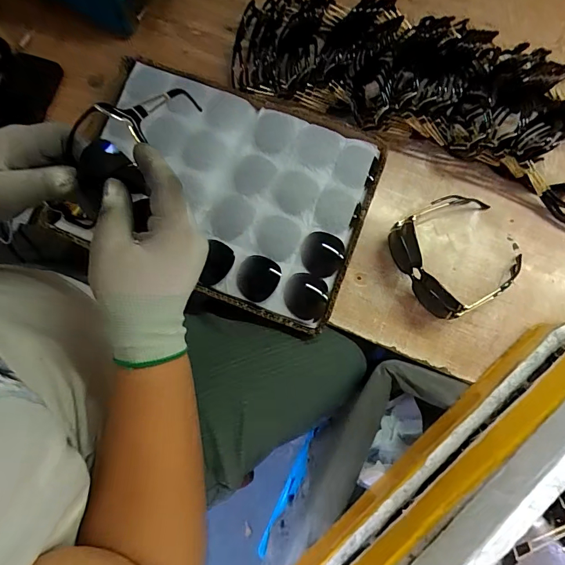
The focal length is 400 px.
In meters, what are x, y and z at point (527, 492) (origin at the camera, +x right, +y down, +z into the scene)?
(0.173, 0.148, 0.280)

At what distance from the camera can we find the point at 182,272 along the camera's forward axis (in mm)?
297

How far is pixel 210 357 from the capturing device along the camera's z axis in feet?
1.657

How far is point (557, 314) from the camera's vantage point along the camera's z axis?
547 millimetres

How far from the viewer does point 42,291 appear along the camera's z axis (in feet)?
1.315

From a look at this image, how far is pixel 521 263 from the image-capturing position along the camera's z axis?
0.559 meters

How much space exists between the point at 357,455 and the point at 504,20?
0.700 m

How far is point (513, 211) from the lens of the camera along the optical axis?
1.880 feet

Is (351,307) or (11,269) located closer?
(11,269)

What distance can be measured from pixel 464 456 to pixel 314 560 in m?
0.210

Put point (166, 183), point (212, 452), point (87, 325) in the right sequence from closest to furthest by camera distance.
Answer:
point (166, 183) → point (87, 325) → point (212, 452)

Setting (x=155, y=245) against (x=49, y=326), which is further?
(x=49, y=326)

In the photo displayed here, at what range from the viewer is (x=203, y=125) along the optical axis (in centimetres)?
54.9

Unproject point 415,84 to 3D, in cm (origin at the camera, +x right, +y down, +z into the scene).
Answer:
(18.1, -27.0, 54.3)

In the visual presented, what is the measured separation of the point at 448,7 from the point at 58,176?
665 mm

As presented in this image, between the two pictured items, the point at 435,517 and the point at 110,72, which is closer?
the point at 435,517

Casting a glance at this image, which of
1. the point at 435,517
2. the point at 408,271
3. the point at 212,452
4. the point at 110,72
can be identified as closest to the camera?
the point at 435,517

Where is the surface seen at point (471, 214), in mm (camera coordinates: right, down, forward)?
(273, -98, 574)

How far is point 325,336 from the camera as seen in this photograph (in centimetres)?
53.9

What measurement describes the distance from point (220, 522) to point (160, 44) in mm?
1217

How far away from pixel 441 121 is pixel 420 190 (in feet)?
0.316

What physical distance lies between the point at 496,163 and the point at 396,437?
41.2cm

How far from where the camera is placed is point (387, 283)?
1.822 feet
